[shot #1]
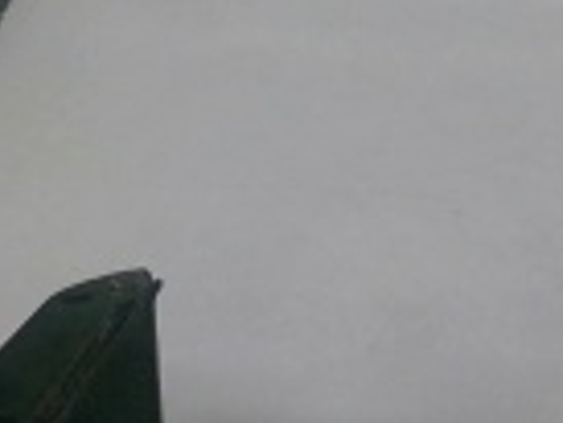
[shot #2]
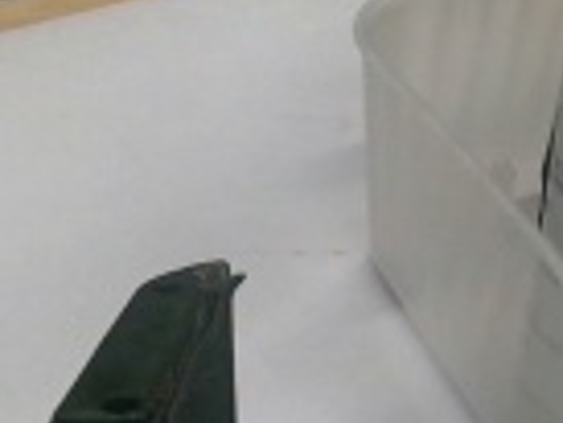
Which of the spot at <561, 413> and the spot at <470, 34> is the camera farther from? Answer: The spot at <470, 34>.
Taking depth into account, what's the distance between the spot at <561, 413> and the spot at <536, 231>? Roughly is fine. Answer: 2 inches.
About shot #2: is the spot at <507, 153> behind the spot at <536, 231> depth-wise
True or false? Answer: True.
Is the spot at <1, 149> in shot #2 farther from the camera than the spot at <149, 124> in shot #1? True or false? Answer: True.
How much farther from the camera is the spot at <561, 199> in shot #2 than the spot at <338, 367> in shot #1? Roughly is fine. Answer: 2 inches.
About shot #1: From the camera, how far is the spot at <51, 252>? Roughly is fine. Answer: 6 inches.
